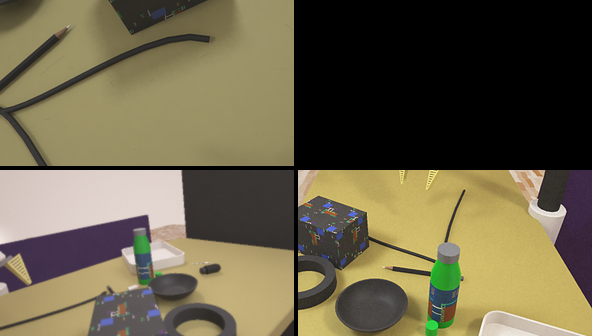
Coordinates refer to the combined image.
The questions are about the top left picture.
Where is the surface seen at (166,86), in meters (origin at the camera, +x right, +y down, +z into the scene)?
(0.018, 0.003, 0.237)

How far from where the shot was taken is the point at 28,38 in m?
0.29

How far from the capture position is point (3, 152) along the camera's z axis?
10.22 inches

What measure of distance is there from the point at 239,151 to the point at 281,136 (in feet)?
0.12

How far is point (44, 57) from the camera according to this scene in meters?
0.28

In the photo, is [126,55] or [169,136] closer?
[169,136]

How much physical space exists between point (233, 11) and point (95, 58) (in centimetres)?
14.5

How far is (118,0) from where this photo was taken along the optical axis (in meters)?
0.20

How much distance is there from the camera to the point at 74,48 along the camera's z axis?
27.3cm

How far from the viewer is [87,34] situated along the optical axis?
274 millimetres

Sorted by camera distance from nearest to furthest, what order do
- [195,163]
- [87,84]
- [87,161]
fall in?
[195,163] → [87,161] → [87,84]

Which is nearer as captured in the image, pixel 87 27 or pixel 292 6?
pixel 292 6

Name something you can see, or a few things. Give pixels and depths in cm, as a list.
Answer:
- pencil (32,58): 27.3 cm

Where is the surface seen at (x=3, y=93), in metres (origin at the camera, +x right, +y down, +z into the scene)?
(-0.160, 0.012, 0.279)

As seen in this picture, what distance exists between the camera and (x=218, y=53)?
0.766 feet

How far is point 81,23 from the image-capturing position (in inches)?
10.99

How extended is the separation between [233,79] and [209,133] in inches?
2.05

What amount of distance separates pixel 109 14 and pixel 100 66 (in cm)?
6.2
